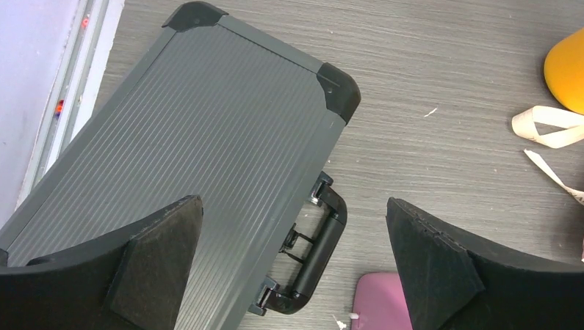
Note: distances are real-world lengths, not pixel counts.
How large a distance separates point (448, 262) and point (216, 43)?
290 mm

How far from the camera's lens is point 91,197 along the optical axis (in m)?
0.265

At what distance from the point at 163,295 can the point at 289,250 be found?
26.2cm

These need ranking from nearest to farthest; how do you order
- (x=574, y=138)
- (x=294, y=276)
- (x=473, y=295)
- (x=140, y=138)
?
1. (x=473, y=295)
2. (x=140, y=138)
3. (x=294, y=276)
4. (x=574, y=138)

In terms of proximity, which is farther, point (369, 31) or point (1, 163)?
point (369, 31)

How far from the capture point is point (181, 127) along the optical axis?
0.939 feet

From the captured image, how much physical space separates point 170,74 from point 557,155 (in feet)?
1.659

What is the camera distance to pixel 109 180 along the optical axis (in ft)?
0.886

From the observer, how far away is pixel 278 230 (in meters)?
0.272

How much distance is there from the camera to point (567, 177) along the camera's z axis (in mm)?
422

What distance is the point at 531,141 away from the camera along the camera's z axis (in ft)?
1.411

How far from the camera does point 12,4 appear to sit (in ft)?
1.165

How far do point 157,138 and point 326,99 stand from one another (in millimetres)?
158

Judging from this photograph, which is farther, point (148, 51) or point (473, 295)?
point (148, 51)

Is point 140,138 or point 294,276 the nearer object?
point 140,138

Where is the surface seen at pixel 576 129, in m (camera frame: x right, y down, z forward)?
(0.401, -0.050, 0.433)

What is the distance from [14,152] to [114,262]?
0.408m

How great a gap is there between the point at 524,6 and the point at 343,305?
52.9 centimetres

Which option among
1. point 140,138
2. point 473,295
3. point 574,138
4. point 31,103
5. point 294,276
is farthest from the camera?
point 574,138

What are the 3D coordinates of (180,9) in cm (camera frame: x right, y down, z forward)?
(-11.1, -15.6, 31.7)

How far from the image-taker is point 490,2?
482mm

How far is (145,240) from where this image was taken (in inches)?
3.73

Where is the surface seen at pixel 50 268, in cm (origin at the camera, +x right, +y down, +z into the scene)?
(-4.8, 2.0, 6.3)
